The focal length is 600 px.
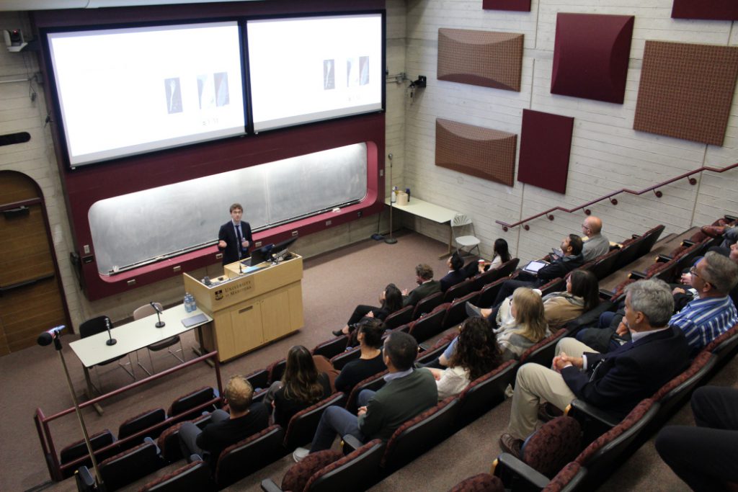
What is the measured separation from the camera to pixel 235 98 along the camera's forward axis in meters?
8.48

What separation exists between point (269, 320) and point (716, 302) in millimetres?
5272

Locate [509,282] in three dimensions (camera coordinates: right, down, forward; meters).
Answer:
(1.51, 0.39, 6.44)

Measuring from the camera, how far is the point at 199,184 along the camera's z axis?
8711mm

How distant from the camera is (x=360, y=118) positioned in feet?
33.0

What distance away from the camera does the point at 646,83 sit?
7516 millimetres

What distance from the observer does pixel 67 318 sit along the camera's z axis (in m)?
7.88

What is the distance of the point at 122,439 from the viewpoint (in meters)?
5.02

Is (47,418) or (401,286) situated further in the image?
(401,286)

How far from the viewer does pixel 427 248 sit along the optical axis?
10.7 meters

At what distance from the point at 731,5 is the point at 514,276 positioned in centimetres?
377

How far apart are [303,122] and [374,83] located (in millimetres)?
1594

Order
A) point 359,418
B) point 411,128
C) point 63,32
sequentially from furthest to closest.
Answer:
point 411,128
point 63,32
point 359,418

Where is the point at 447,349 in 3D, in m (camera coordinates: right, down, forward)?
(0.60, 0.79, 4.64)

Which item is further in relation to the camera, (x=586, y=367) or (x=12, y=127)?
(x=12, y=127)

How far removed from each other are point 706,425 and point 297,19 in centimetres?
792

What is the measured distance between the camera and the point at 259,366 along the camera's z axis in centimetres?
733

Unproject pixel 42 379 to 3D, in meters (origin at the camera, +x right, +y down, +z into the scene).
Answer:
(-3.82, 1.57, 7.05)

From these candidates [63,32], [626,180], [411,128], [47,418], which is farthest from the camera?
[411,128]

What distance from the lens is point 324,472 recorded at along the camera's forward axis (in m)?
3.27

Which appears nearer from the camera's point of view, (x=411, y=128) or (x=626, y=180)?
(x=626, y=180)

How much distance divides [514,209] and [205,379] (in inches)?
212

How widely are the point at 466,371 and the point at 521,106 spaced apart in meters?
5.97
